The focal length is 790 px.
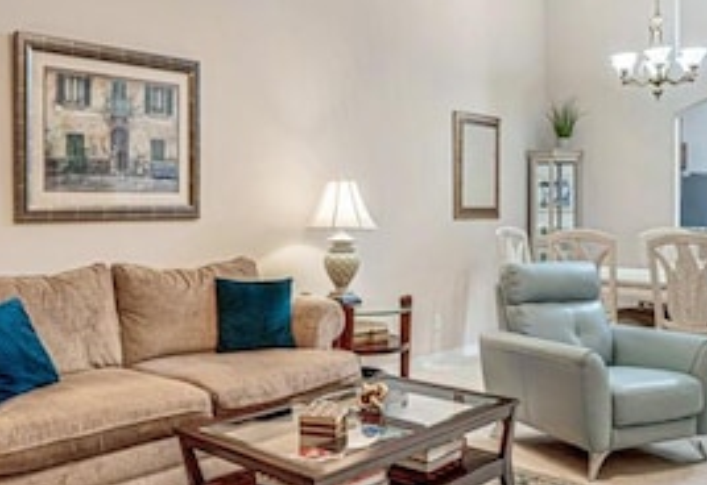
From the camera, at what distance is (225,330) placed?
12.3 feet

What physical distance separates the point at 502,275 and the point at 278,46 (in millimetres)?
1943

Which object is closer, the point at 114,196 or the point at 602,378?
the point at 602,378

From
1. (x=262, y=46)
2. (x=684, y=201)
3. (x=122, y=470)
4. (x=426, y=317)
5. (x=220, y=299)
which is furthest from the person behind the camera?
(x=684, y=201)

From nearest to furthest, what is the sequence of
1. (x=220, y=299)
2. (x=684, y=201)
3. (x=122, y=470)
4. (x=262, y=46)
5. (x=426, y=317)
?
(x=122, y=470)
(x=220, y=299)
(x=262, y=46)
(x=426, y=317)
(x=684, y=201)

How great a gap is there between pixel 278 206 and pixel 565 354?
205cm

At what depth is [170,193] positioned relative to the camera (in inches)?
164

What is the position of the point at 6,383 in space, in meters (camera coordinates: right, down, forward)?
(-1.28, 0.52, 2.85)

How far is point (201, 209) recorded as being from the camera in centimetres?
430

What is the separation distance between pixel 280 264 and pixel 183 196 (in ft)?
2.60

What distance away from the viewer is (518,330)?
3.79 meters

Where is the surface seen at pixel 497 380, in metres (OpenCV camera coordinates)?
(0.65, 0.63, 3.63)

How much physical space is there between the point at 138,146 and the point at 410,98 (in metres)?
2.14

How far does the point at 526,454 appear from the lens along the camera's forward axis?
366 centimetres

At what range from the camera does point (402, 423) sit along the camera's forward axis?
268 centimetres

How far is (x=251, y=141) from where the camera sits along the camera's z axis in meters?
4.54

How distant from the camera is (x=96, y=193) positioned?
12.7 ft

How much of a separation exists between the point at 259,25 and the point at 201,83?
0.55 meters

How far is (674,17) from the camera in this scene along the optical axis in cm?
596

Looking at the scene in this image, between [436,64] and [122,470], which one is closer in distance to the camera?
[122,470]

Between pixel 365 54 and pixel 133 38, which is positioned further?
pixel 365 54

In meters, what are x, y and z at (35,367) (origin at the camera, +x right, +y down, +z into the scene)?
(-1.22, 0.48, 2.96)

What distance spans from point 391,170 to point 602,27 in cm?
221
